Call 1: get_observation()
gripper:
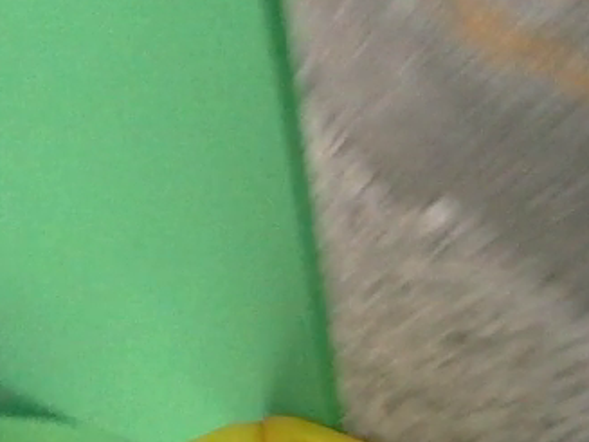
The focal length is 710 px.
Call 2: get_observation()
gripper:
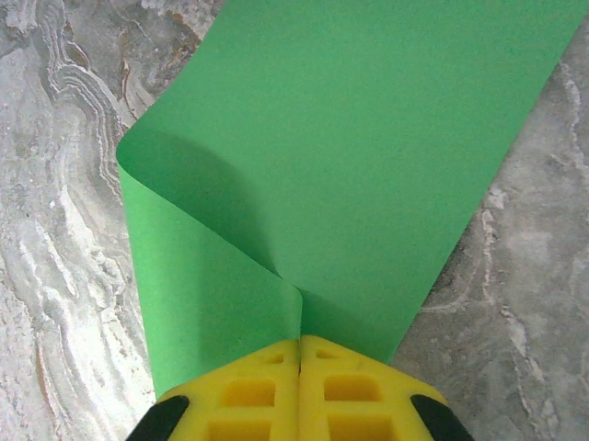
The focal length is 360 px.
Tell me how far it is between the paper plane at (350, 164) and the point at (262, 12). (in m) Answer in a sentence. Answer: The real-world distance between the paper plane at (350, 164) and the point at (262, 12) is approximately 0.057 meters.
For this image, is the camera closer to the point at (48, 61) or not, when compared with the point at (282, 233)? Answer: no
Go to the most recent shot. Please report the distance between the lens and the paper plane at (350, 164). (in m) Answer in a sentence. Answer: The paper plane at (350, 164) sits 0.097 meters from the camera.
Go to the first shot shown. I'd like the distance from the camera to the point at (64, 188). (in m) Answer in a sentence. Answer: The distance between the camera and the point at (64, 188) comes out to 0.109 meters.
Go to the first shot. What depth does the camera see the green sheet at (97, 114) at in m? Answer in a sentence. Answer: The green sheet at (97, 114) has a depth from the camera of 0.097 meters.
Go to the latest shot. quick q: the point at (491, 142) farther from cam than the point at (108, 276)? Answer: no
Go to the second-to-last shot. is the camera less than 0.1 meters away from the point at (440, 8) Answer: yes
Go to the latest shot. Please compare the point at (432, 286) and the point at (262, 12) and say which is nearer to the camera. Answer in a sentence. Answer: For the point at (432, 286) versus the point at (262, 12), closer to the camera is the point at (432, 286).
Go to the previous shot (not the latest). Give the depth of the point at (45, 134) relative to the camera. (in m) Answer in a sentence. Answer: The z-distance from the camera to the point at (45, 134) is 0.108 meters.
